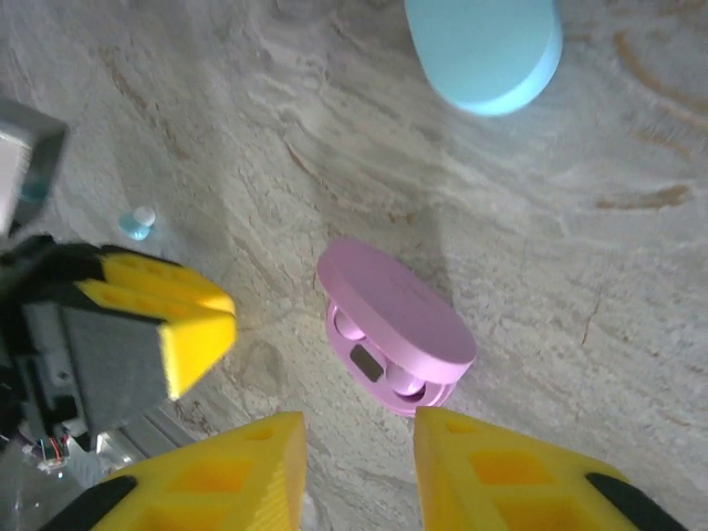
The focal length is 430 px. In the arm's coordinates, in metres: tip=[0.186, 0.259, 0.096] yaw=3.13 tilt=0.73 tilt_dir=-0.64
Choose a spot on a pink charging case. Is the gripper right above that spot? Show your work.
Pink charging case: at (402, 342)
Where the gripper would land: (435, 384)
Error right in the image ≈ -0.006 m
Error up in the image ≈ 0.013 m
Image right, in the arm's axes = (cos(yaw), sin(yaw)) = (cos(3.13), sin(3.13)) = (-1.000, 0.012)
Image up, in the arm's axes = (-sin(yaw), cos(yaw)) = (-0.012, -1.000)
Move = error right · image right + error up · image up = -0.006 · (-1.000, 0.012) + 0.013 · (-0.012, -1.000) = (0.006, -0.013) m
Target = tip + move = (0.186, 0.259) + (0.006, -0.013) = (0.192, 0.246) m
Length of the move = √(0.006² + (-0.013)²) = 0.014 m
Lined up (within 0.02 m)? 0.014 < 0.02, so yes
